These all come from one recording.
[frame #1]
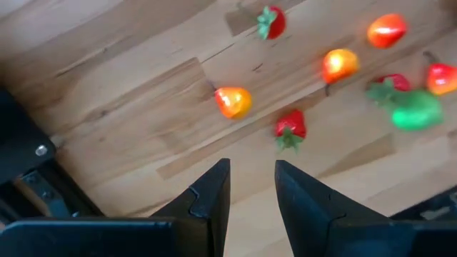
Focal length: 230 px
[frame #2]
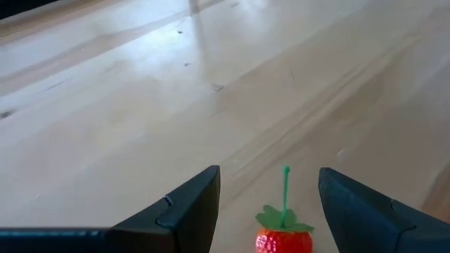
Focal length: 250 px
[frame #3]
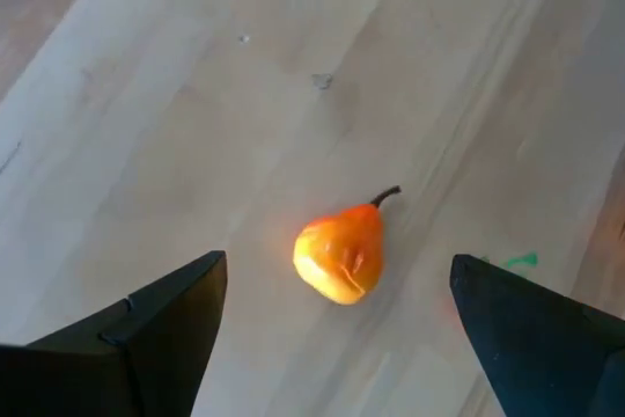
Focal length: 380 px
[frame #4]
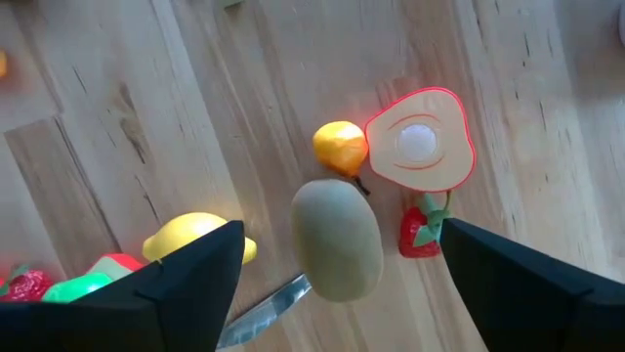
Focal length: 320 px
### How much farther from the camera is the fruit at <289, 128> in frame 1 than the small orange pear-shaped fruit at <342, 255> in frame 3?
11.2 cm

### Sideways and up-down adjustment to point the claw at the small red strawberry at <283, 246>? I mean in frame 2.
Right 0.6 cm; down 2.6 cm

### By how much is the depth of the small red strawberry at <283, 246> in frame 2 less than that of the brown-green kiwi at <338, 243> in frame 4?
5.4 cm

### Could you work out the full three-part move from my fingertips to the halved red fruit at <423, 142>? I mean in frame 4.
Right 4.6 cm; up 1.2 cm; forward 7.2 cm

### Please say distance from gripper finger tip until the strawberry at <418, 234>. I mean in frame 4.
8.4 cm

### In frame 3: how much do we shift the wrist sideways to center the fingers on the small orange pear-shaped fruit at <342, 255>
Right 0.1 cm

